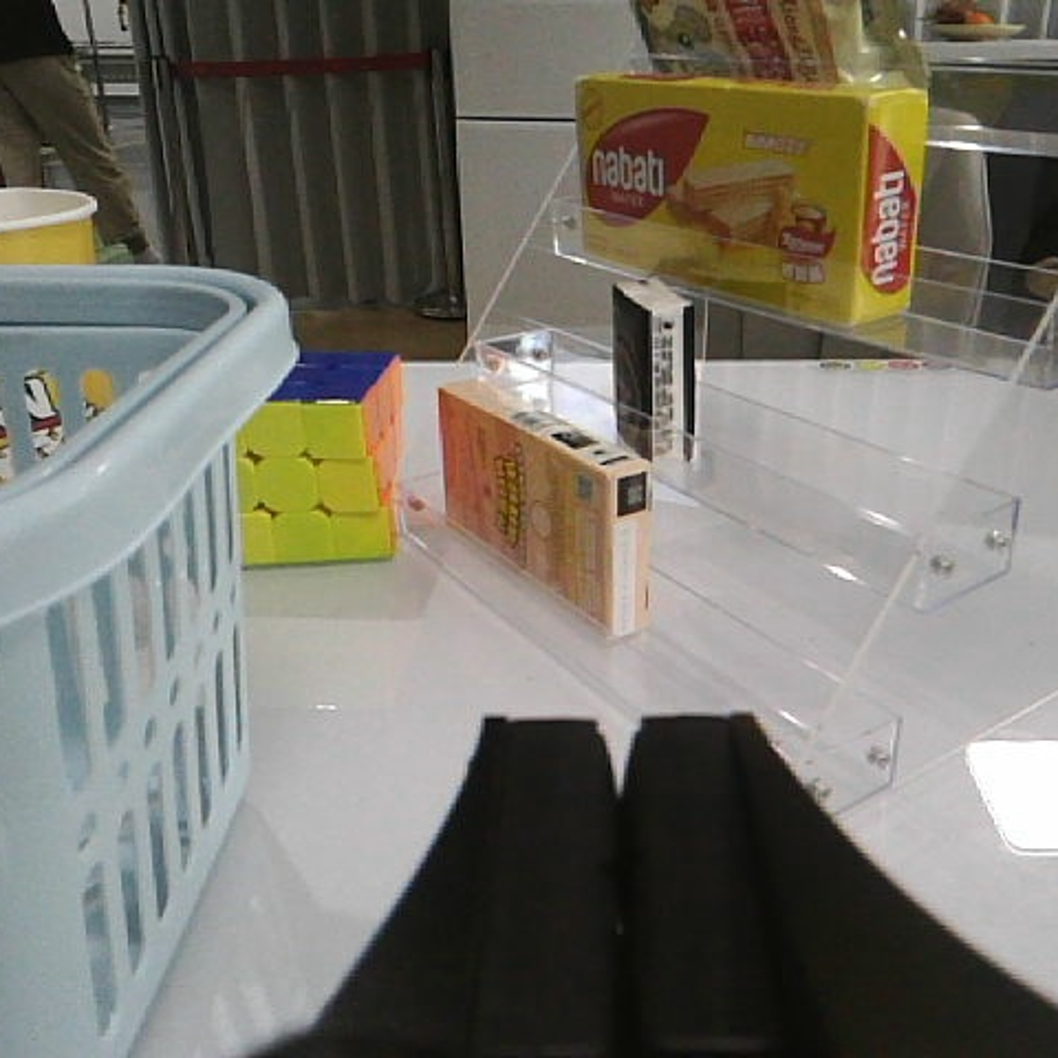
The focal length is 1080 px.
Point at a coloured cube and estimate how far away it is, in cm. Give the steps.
Position in the image: (320, 450)
Edge pixels: (319, 351), (319, 560)
Size in the image = 560 - 351 = 209 px
Actual size ≈ 11.5 cm
Distance from the camera = focal length * actual size / size in the image = 1080 * 11.5 / 209 = 59.4 cm
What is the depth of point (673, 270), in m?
0.532
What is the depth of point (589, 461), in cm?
47.1
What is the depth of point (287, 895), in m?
0.358
